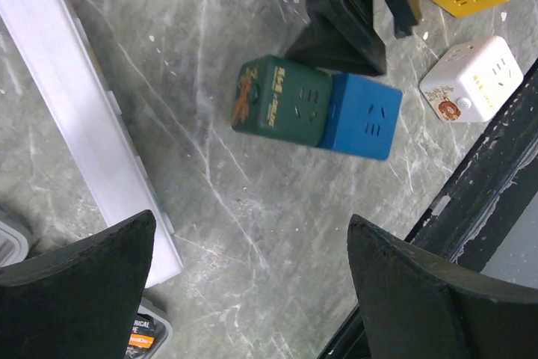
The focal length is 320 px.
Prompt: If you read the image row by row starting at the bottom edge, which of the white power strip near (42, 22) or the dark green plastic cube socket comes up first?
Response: the dark green plastic cube socket

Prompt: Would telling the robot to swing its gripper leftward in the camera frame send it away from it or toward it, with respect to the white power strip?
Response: toward it

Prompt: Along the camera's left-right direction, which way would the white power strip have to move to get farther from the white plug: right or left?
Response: left

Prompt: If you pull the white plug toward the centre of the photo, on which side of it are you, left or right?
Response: left

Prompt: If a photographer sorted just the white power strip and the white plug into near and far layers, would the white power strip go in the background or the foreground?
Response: the foreground

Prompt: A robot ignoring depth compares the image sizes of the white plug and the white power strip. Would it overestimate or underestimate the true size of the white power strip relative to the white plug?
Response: overestimate

